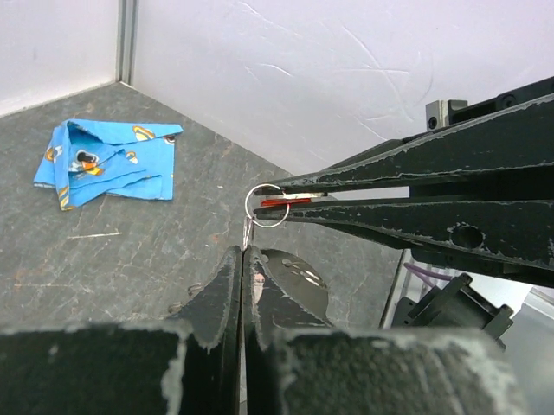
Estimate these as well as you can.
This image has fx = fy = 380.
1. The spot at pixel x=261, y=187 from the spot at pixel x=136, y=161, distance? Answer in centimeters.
52.6
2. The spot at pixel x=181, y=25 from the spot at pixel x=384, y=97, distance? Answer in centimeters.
42.9
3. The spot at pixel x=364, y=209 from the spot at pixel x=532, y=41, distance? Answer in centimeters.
56.5
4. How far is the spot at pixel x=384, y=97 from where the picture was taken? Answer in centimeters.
65.5
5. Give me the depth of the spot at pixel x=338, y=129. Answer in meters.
0.715
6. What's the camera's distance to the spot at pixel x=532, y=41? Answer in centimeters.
54.4
